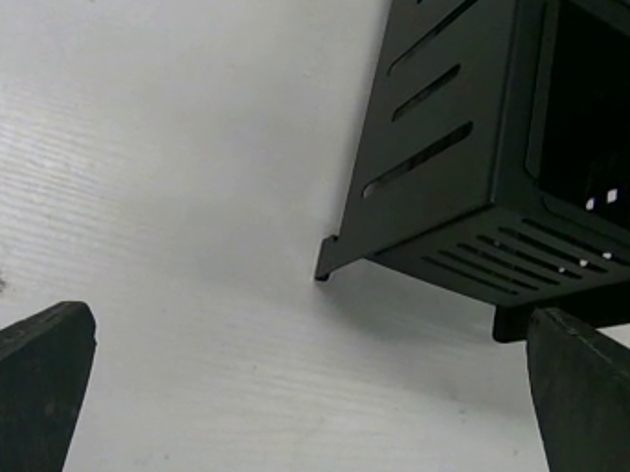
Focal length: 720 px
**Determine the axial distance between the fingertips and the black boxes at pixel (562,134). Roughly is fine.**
about 16cm

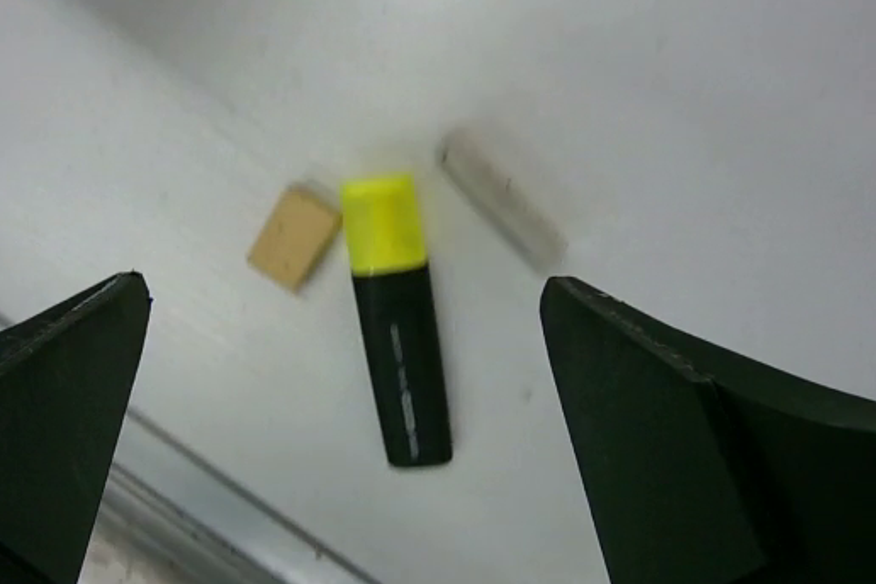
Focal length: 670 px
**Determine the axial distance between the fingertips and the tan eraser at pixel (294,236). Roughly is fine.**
about 6cm

